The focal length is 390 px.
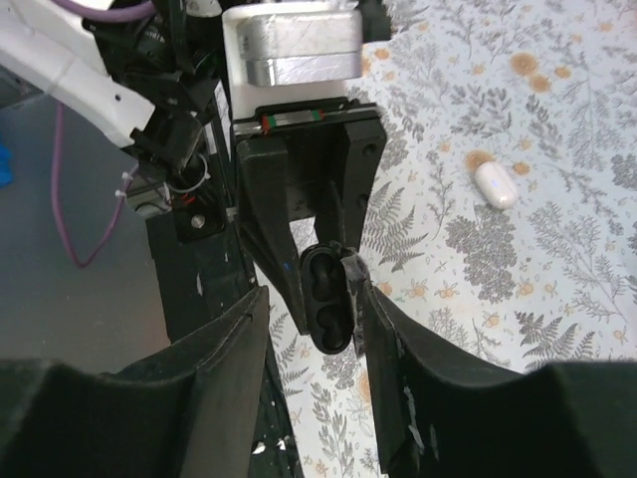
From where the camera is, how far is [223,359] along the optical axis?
0.08 metres

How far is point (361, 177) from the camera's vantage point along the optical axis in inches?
8.36

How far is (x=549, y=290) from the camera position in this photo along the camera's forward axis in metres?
0.47

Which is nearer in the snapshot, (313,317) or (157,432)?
(157,432)

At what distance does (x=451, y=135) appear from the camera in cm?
55.3

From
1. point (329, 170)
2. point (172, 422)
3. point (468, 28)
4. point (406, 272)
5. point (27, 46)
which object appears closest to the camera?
point (172, 422)

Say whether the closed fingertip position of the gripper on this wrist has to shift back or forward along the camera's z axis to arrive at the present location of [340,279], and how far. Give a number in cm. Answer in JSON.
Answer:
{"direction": "forward", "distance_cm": 7.6}

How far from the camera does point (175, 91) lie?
271mm

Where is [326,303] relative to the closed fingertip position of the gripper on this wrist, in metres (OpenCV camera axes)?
(0.006, 0.015, 0.077)

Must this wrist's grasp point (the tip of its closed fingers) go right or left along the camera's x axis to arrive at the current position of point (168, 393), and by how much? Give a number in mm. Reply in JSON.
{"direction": "left", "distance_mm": 18}

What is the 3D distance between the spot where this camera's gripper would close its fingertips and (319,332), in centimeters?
8.7

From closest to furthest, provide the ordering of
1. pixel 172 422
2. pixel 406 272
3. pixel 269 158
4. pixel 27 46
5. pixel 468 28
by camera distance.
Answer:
pixel 172 422
pixel 269 158
pixel 27 46
pixel 406 272
pixel 468 28

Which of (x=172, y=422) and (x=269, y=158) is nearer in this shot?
(x=172, y=422)

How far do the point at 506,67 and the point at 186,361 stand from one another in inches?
25.69

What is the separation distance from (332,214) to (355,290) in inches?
1.89

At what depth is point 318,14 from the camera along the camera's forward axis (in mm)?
136

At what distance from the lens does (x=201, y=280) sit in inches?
20.81

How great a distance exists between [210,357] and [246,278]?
45.1 cm

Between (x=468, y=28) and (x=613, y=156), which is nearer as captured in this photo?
(x=613, y=156)

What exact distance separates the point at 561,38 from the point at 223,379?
28.32 inches

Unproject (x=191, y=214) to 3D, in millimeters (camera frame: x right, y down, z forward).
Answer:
(-180, -41, 553)

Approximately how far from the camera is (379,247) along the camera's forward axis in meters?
0.52

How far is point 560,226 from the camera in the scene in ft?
1.63

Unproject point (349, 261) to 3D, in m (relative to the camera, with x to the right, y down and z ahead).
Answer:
(0.017, 0.010, 0.211)

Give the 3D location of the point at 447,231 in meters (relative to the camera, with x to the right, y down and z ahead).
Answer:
(0.168, -0.016, 0.511)

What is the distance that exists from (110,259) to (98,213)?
0.08 m

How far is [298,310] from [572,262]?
41.4 cm
